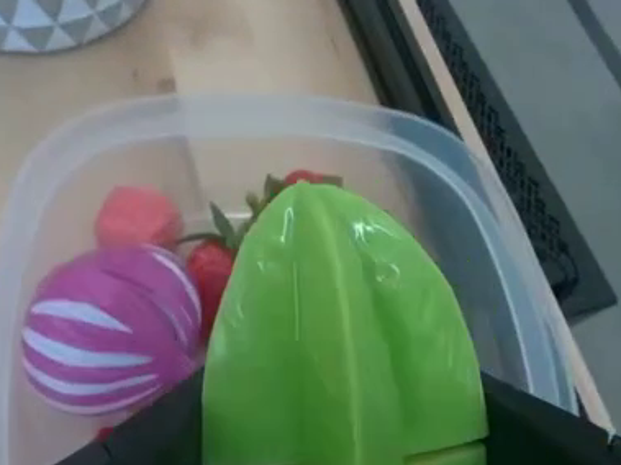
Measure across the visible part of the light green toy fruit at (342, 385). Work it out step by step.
Real span ~ 4.6 cm
Opposite edges: (203, 385), (479, 385)
Apparent span = 479 - 203 = 276 px
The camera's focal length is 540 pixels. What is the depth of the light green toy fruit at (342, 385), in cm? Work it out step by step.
Distance from the camera = focal length * real span / apparent span = 540 * 4.6 / 276 = 9.0 cm
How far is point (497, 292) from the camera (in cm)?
18.5
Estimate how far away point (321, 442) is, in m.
0.085
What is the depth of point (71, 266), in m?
0.145
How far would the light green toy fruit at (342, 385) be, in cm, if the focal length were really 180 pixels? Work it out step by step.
Distance from the camera = focal length * real span / apparent span = 180 * 4.6 / 276 = 3.0 cm
